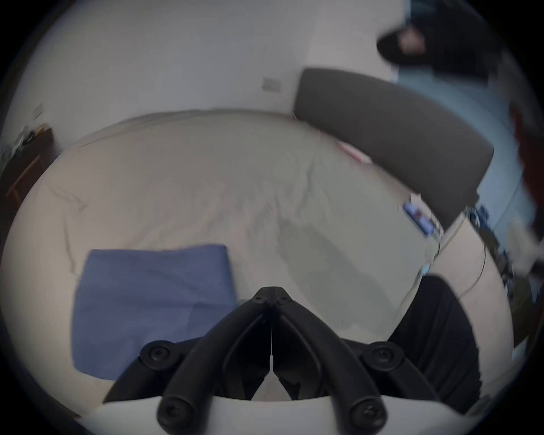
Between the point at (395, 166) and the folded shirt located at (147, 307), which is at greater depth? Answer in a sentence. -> Of the pair the point at (395, 166) and the folded shirt located at (147, 307), the one farther out is the point at (395, 166).
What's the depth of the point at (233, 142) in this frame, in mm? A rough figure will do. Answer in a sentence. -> Measured from the camera, the point at (233, 142) is 548 mm away.
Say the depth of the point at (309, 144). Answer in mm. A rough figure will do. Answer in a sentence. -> From the look of it, the point at (309, 144) is 706 mm from the camera.
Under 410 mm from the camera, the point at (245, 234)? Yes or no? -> yes
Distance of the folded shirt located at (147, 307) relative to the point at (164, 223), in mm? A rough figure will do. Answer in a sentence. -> The straight-line distance between the point at (164, 223) and the folded shirt located at (147, 307) is 152 mm.
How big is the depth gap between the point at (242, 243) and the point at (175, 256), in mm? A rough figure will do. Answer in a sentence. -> Along the optical axis, the point at (242, 243) is offset behind the point at (175, 256) by 58 mm.
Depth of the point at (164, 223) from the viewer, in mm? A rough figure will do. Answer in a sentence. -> The distance between the lens and the point at (164, 223) is 245 mm.
